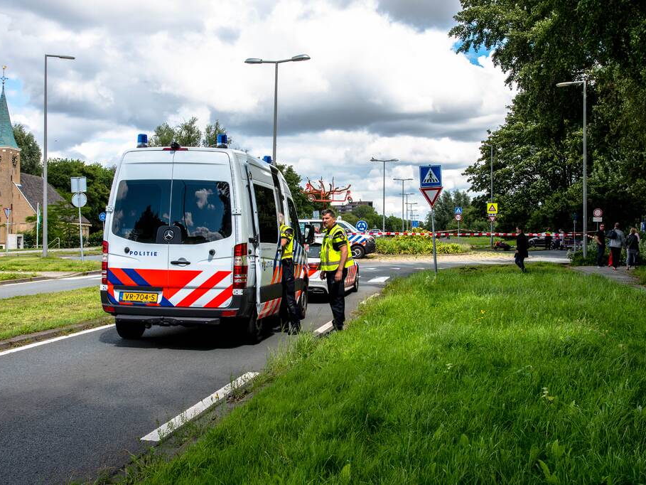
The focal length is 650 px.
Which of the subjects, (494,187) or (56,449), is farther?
(494,187)

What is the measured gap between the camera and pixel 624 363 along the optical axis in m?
5.85

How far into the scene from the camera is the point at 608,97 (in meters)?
27.6

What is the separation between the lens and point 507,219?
178 feet

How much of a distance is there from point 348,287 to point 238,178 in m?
7.18

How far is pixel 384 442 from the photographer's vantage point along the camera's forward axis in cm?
385

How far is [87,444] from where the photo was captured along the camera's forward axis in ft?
14.2

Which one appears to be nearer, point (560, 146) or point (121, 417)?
point (121, 417)

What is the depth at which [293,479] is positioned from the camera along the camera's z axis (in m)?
3.25

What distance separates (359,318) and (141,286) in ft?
10.5

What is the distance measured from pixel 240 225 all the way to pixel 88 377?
2468 millimetres

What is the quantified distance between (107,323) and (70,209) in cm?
3932

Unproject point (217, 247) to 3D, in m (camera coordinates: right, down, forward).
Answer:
(-1.26, 0.06, 7.82)

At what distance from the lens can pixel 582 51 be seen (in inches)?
561

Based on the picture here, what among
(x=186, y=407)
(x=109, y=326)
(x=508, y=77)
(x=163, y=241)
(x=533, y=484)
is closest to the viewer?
(x=533, y=484)

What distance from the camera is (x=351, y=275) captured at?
48.5ft

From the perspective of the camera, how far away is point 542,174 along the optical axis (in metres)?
51.7

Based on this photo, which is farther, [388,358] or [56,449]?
[388,358]

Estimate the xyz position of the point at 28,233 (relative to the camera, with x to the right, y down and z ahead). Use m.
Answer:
(-25.48, -0.77, 56.82)

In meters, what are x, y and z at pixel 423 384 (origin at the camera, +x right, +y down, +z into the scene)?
(0.79, 1.11, 5.11)

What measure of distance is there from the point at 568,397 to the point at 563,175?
164 ft

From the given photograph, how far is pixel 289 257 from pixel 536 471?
19.8 ft

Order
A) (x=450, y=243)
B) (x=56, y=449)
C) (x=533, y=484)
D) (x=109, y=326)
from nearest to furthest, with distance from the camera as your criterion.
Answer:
(x=533, y=484) < (x=56, y=449) < (x=109, y=326) < (x=450, y=243)
